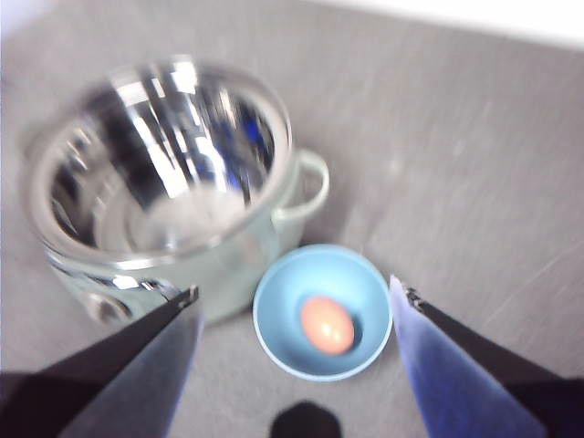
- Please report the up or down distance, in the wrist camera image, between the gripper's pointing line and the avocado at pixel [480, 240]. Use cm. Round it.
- I don't see any avocado in this image.
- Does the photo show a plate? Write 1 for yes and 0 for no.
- 1
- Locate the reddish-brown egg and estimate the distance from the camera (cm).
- [328, 325], 36 centimetres
